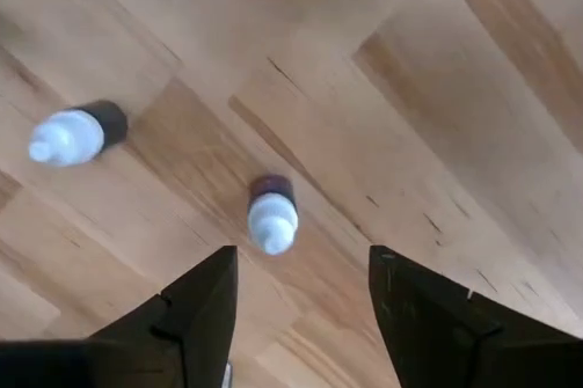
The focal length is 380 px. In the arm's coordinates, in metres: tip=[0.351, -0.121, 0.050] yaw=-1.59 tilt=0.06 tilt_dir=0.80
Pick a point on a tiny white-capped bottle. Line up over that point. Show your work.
Tiny white-capped bottle: at (271, 216)
Where the gripper would land: (302, 201)
Error right in the image ~ -0.011 m
Error up in the image ~ 0.007 m (as if seen from straight overhead; perspective puts the point's pixel below the landing spot)
Image right, in the arm's axes = (cos(yaw), sin(yaw)) = (cos(-1.59), sin(-1.59)) = (-0.019, -1.000)
Image up, in the arm's axes = (-sin(yaw), cos(yaw)) = (1.000, -0.019)
Move = error right * image right + error up * image up = -0.011 * (-0.019, -1.000) + 0.007 * (1.000, -0.019) = (0.007, 0.011) m
Target = tip + move = (0.351, -0.121) + (0.007, 0.011) = (0.358, -0.110) m
Distance to move = sqrt(0.007**2 + 0.011**2) = 0.013 m
Lined up already (within 0.02 m)? 0.013 < 0.02, so yes
